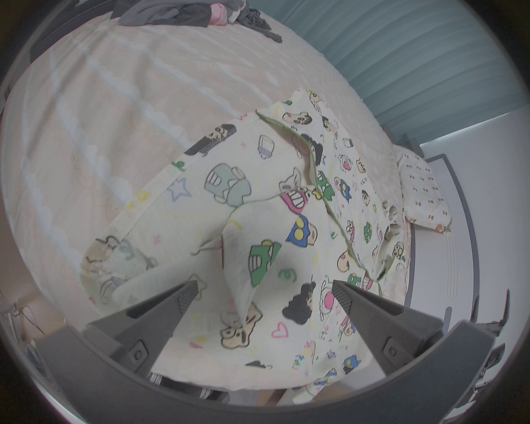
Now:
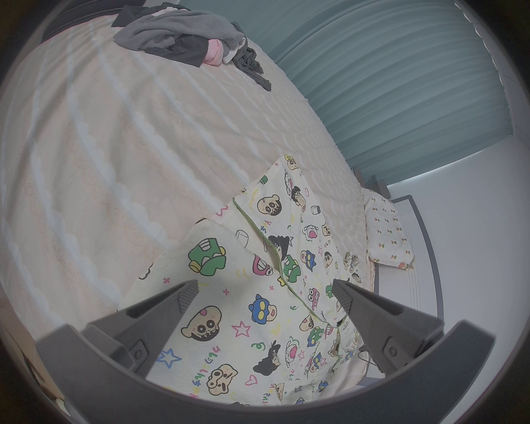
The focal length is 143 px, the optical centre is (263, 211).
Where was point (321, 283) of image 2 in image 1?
[359, 220]
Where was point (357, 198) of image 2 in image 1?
[389, 152]
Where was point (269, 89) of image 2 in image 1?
[280, 41]
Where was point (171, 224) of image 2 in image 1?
[193, 127]
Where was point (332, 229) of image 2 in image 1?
[367, 169]
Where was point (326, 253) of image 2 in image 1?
[363, 192]
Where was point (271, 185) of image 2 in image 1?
[296, 106]
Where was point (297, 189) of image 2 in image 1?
[325, 118]
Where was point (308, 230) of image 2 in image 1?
[342, 159]
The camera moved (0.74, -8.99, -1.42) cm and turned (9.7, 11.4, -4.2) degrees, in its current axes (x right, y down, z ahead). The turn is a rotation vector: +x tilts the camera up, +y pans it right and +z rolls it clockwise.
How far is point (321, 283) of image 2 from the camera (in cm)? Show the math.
Same point in image 1: (359, 220)
Lens distortion: too large to triangulate
Estimated depth ≈ 30.2 cm
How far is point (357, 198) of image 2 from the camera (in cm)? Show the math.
Same point in image 1: (389, 152)
Lens distortion: too large to triangulate
Estimated depth ≈ 86.4 cm
